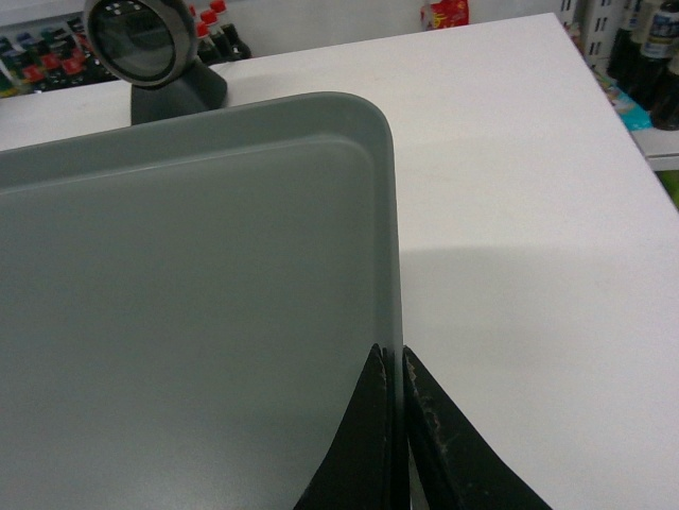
**Give the depth of pixel 38,158 relative to the camera.**
7.7 inches.

**Can you tell if pixel 99,335 is more than 4 inches away from the camera? Yes or no?**
Yes.

**What's the depth to pixel 316,85?**
18.5 inches.

**Quick one: pixel 439,184 nearer the lens than pixel 442,61? Yes or no?**
Yes.

